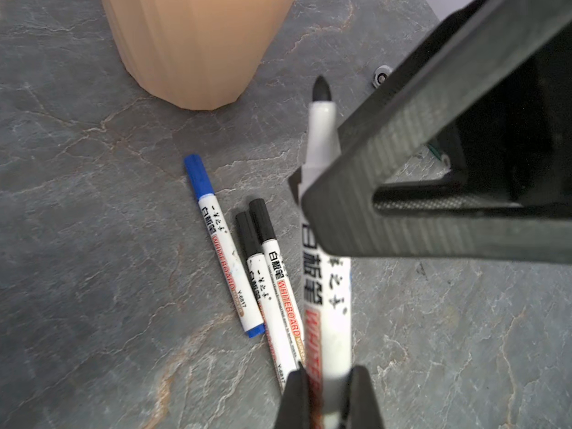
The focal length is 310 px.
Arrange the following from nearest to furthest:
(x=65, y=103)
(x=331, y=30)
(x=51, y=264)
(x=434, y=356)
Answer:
(x=51, y=264)
(x=65, y=103)
(x=434, y=356)
(x=331, y=30)

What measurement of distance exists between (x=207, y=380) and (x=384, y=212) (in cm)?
18.8

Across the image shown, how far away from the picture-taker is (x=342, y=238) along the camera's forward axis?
0.070m

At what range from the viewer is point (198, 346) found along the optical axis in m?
0.215

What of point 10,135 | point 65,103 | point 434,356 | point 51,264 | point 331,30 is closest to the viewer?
point 51,264

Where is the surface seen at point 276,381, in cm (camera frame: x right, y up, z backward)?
(-0.5, -11.1, -22.2)

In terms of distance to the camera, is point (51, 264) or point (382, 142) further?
point (51, 264)

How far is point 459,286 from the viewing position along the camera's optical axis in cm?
31.6

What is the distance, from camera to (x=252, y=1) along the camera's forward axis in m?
0.187

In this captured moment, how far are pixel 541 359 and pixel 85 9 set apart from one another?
55.5 cm

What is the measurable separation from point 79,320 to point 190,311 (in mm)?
61

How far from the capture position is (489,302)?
0.323 m

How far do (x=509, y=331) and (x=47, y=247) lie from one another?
16.52 inches

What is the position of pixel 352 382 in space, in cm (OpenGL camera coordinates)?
(1.9, -4.4, -8.5)

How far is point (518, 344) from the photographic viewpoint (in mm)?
314

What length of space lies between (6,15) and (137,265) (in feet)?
0.677

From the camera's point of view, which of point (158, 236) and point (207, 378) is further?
point (158, 236)

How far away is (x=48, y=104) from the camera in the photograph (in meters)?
0.243

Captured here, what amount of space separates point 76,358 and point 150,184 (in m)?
0.113

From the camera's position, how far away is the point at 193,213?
0.815ft

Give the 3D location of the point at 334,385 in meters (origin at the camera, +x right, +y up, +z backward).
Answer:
(0.014, -0.045, -0.086)

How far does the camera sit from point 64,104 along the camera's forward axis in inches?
9.73

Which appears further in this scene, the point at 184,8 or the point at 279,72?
the point at 279,72
